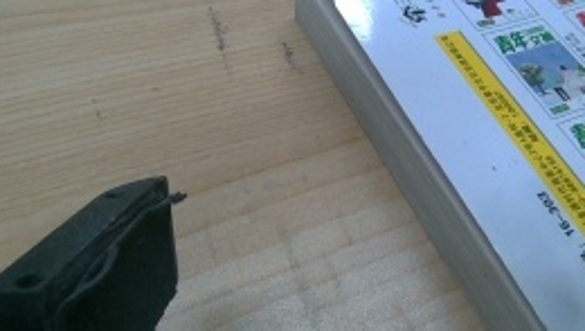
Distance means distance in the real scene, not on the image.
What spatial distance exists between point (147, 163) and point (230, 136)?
0.083ft

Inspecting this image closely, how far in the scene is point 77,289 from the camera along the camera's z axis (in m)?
0.064

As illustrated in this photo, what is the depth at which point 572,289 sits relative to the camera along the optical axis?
0.328ft

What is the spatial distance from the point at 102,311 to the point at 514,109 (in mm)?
109

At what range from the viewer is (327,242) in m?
0.131

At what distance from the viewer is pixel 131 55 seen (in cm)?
17.0

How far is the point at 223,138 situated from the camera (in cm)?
15.0

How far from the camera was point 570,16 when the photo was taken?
148 mm

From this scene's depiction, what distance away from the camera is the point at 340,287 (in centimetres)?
12.4

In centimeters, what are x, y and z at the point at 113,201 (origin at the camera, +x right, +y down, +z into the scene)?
(-2.9, 0.6, 8.2)

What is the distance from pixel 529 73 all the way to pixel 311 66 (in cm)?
6.9

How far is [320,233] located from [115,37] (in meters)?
0.102

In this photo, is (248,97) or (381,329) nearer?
(381,329)

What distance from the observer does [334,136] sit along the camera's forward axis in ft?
0.491

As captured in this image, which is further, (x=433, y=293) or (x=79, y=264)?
(x=433, y=293)

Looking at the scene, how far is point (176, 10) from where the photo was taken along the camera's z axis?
0.182 metres

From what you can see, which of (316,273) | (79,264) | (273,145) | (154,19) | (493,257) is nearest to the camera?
(79,264)

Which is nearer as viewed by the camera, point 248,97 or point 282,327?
point 282,327

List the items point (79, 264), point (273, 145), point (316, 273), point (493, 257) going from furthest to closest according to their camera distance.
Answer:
point (273, 145)
point (316, 273)
point (493, 257)
point (79, 264)

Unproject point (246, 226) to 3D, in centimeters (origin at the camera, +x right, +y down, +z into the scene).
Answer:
(-1.2, 1.6, 13.4)

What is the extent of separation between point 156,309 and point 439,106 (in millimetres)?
84

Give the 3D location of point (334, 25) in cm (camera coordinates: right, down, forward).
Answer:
(1.3, -4.2, 14.8)

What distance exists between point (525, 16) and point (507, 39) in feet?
0.046
